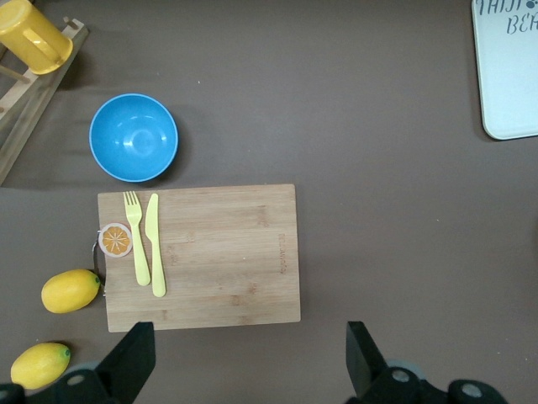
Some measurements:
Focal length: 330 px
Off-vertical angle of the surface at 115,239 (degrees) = 89°
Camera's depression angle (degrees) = 88°
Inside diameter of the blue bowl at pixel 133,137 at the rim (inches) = 4.8 inches
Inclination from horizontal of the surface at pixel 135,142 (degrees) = 9°
